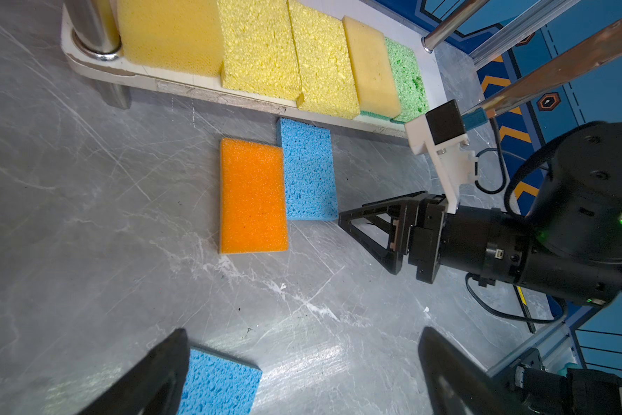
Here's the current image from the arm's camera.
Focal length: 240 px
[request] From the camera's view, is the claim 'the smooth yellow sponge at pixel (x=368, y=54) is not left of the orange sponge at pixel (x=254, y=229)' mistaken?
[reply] no
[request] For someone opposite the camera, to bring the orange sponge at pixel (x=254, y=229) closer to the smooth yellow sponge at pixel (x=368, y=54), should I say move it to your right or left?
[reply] left
